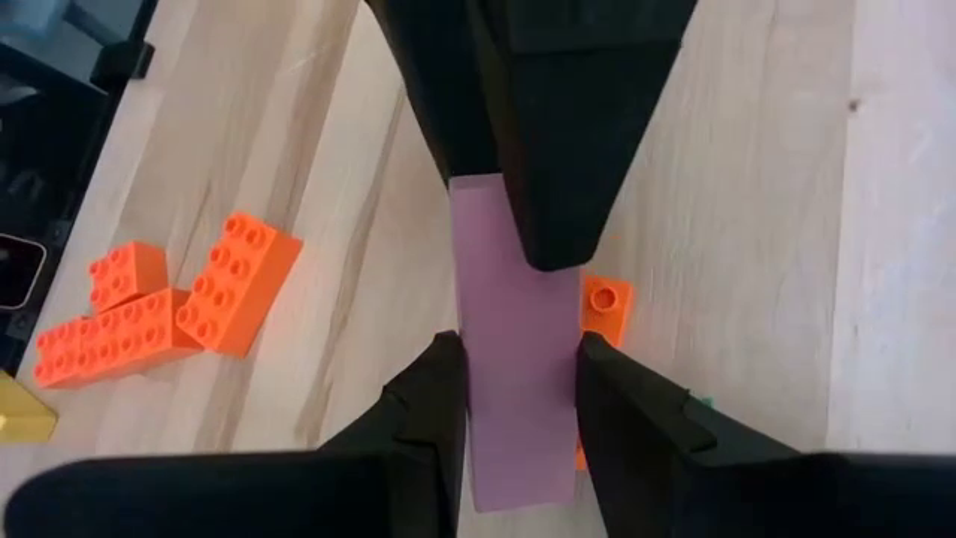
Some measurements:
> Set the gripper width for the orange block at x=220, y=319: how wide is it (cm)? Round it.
Close to 4 centimeters.
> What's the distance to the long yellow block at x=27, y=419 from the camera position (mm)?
It's roughly 262 millimeters from the lens.
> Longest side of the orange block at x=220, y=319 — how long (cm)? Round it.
It's about 6 centimeters long.
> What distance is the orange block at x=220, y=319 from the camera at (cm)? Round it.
I'd estimate 22 centimeters.
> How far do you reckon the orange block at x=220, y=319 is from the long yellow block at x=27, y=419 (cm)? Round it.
About 14 centimeters, straight-line.
